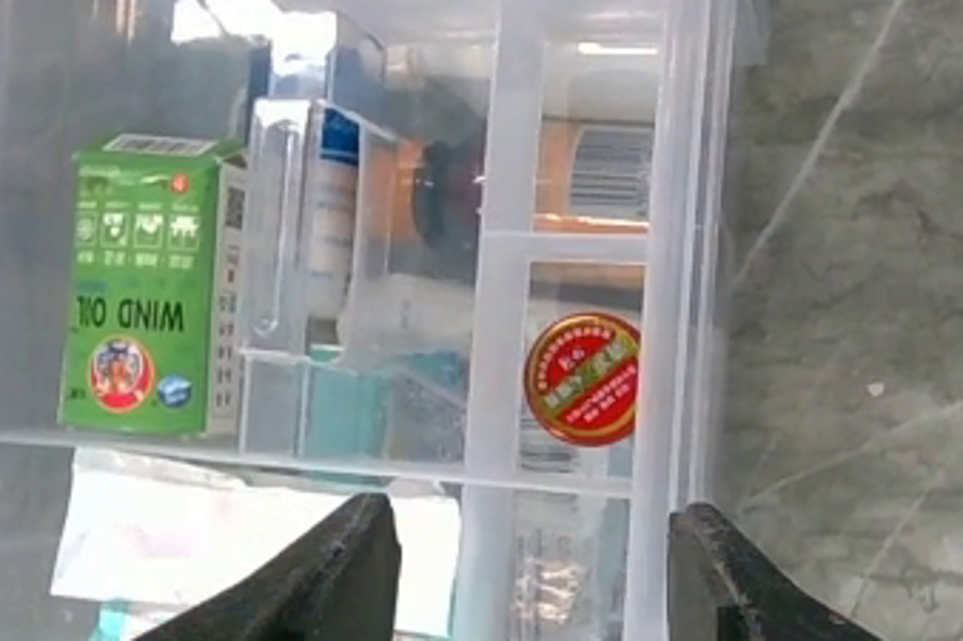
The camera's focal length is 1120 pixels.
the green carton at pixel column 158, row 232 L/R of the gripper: left
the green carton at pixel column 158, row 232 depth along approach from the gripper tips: 8.4 cm
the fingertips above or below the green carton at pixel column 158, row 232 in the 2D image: below
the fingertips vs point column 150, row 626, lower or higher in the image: higher
